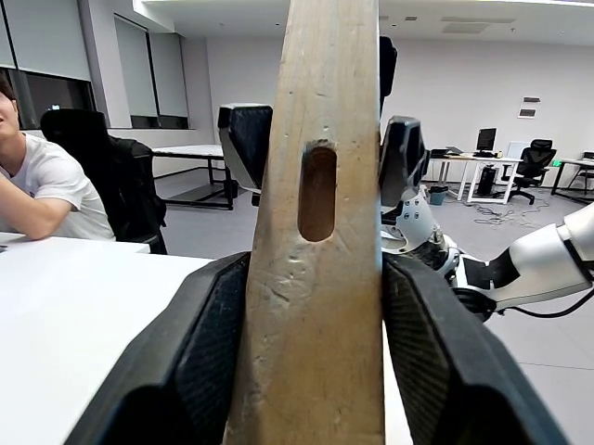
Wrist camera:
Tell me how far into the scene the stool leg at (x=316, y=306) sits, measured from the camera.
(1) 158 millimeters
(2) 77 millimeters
2

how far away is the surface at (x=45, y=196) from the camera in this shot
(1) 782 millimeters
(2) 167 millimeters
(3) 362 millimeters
1

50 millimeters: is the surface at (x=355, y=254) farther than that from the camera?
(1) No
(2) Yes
2

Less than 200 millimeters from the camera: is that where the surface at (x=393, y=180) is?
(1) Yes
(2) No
1

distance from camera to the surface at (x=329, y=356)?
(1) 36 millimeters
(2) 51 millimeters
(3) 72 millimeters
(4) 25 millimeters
3

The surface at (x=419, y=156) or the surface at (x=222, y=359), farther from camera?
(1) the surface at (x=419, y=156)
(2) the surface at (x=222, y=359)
1

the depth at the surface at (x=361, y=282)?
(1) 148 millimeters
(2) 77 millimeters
2

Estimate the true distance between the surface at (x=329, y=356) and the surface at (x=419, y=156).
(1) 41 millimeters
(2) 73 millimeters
2

